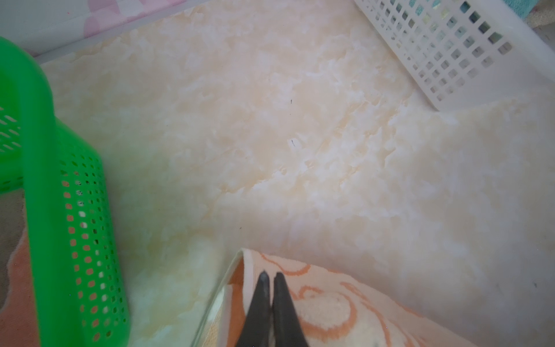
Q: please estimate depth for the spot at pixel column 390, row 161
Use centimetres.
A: 21.3
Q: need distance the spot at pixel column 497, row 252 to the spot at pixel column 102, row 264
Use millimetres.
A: 357
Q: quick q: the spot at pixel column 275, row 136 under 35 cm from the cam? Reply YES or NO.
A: YES
